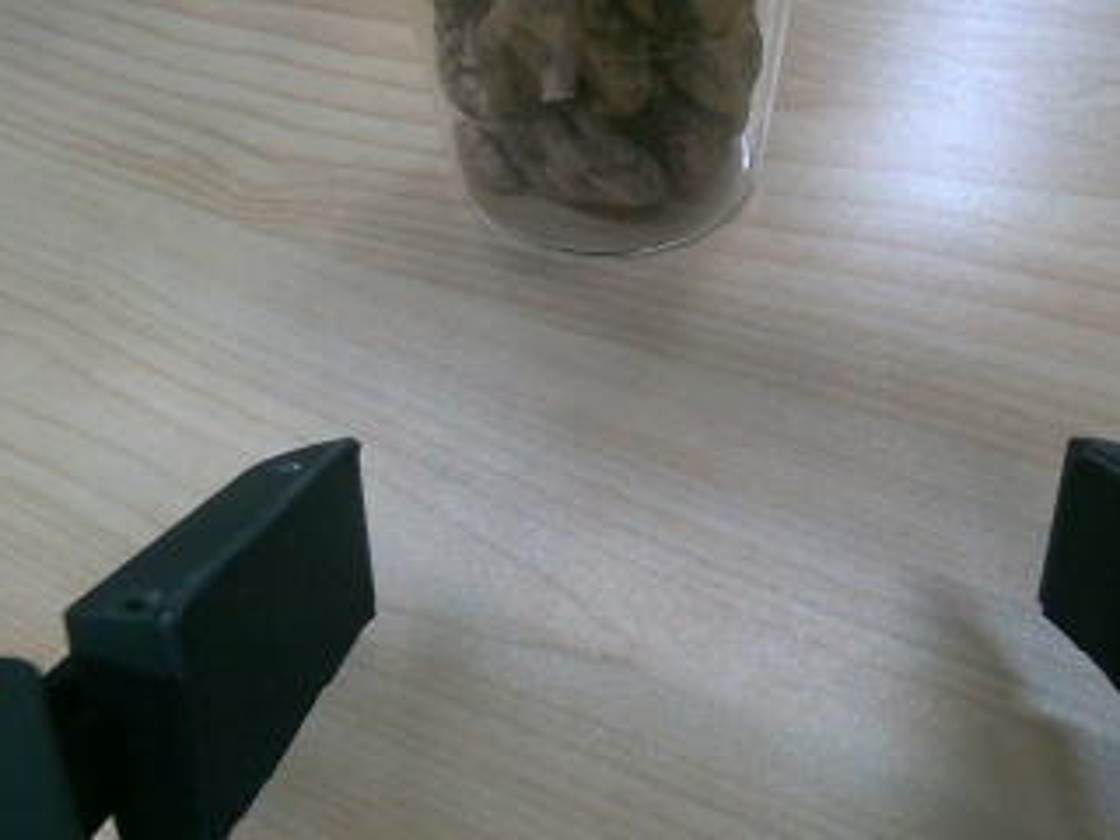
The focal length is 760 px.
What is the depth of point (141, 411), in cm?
12.6
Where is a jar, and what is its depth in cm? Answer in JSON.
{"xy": [603, 92], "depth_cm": 11.7}
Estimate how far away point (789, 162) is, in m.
0.158
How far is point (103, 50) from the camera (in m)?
0.179
